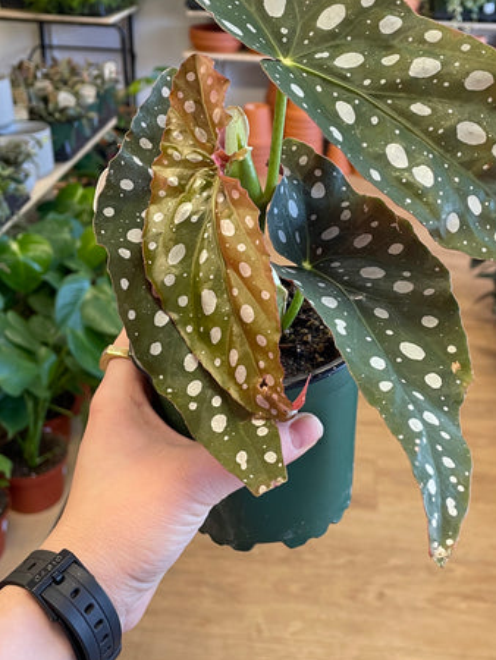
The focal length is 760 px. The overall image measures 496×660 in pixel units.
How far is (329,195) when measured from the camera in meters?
0.73

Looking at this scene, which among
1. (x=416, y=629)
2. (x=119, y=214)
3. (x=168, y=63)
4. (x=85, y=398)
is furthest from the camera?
(x=168, y=63)

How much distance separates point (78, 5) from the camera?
144 inches

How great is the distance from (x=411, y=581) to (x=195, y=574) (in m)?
0.54

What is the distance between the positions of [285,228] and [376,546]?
1.54 m

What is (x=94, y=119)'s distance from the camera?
108 inches

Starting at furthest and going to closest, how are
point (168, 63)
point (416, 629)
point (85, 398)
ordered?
point (168, 63), point (85, 398), point (416, 629)

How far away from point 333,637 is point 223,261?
1467mm

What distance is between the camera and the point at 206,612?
73.7 inches

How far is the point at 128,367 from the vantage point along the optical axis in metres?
0.74

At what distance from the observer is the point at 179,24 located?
4481 millimetres

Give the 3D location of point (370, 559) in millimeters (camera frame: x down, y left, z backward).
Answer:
(587, -317, -1997)

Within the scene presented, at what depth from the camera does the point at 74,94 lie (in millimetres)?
2647

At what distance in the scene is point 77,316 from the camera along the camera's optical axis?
6.03ft

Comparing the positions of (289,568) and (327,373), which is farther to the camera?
(289,568)

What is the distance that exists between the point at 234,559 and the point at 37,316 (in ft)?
2.66

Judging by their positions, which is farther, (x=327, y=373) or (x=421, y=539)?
(x=421, y=539)

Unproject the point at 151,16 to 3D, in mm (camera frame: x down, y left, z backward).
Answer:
(-1894, 583, -4484)

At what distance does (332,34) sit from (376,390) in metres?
0.28

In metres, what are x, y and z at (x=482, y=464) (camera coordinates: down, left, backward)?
(0.41, -0.72, -2.32)

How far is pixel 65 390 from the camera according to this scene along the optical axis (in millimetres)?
2265

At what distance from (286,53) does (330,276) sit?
0.66 feet
